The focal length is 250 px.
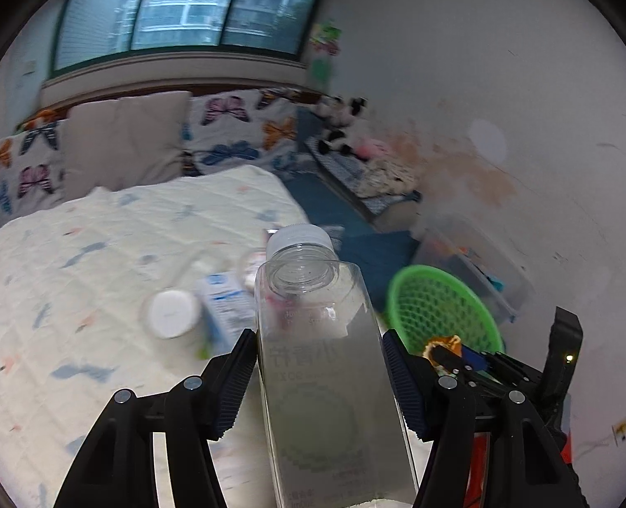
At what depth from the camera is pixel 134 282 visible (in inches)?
10.88

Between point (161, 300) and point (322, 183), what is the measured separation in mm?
1222

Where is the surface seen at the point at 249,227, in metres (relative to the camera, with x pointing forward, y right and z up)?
(0.416, -0.107, 0.044)

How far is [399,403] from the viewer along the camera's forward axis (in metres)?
0.08

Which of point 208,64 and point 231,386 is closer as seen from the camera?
point 231,386

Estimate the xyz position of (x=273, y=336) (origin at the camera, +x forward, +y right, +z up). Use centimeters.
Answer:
(9.4, -1.6, -3.2)

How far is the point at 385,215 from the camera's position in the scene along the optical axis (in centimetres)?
103.5

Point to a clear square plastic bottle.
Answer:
[327, 372]

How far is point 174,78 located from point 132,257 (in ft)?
5.42

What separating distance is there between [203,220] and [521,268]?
41.09 inches

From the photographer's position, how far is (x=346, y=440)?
7.4 centimetres

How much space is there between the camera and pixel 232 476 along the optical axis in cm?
15.3

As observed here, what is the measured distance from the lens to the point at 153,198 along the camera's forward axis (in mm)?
414

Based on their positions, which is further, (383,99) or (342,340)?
(383,99)

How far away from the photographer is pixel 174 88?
1065 mm

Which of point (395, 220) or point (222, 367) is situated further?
point (395, 220)

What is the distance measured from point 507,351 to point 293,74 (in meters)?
2.25

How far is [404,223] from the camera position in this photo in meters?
1.11
